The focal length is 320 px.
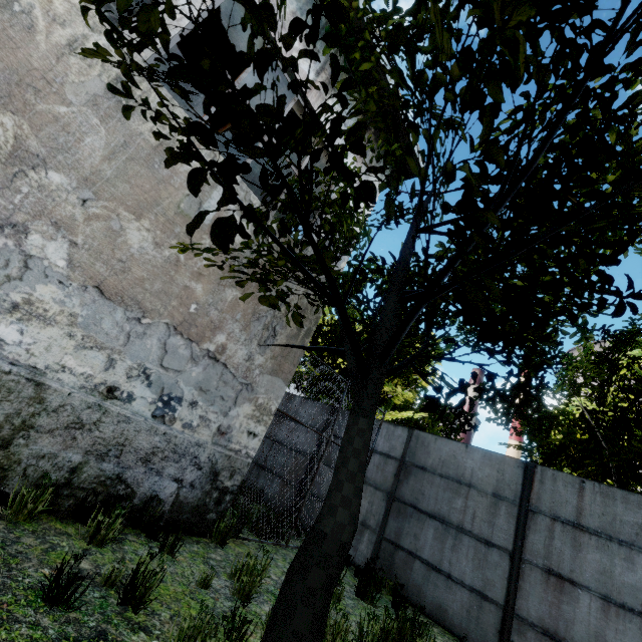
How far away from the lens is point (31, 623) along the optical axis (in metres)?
2.31

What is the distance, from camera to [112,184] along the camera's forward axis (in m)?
4.15

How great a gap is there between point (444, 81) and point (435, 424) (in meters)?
13.9

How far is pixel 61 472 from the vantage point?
3904mm

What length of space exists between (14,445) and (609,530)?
9495mm

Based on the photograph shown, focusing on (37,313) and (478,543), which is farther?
(478,543)

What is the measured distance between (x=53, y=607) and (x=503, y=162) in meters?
4.37

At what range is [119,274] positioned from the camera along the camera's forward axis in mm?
4262

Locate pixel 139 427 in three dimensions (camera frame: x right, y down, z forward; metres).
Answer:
(-2.56, 1.51, 4.54)

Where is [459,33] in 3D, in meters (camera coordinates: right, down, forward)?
(1.51, -3.12, 3.49)

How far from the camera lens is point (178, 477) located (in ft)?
16.3

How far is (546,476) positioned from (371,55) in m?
8.36

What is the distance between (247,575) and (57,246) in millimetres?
4922

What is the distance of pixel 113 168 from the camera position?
163 inches

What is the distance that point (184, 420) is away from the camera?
197 inches

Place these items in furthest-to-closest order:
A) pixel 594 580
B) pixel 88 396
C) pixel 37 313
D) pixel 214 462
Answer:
pixel 594 580 → pixel 214 462 → pixel 88 396 → pixel 37 313

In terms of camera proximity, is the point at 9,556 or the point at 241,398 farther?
the point at 241,398

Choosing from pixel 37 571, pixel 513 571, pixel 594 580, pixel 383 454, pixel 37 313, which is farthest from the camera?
pixel 383 454

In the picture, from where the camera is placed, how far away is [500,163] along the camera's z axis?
1563mm

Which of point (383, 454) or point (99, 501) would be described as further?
point (383, 454)

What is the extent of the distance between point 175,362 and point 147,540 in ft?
7.90

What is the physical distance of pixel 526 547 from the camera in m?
6.53

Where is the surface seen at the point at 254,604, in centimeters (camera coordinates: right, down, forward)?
(-84, 355, 402)
